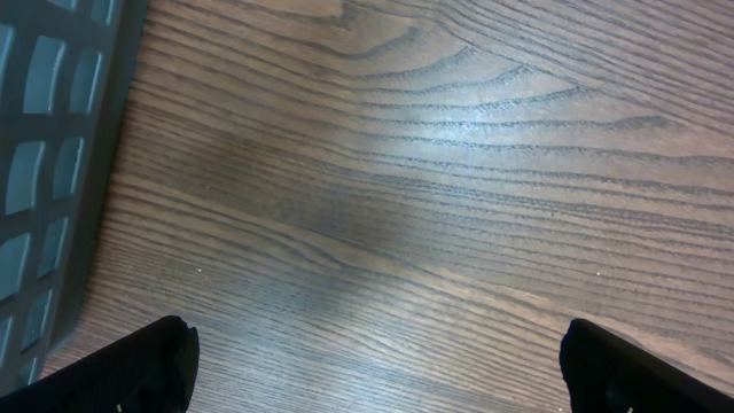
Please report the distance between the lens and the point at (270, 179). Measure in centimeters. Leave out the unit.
20.8
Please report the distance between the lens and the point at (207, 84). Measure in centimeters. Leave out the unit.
19.7
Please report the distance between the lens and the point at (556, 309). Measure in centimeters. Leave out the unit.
22.6
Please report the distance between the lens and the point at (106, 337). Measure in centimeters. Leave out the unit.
22.6
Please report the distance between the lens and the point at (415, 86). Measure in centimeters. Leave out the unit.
19.9
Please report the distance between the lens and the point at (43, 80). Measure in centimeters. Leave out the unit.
12.5
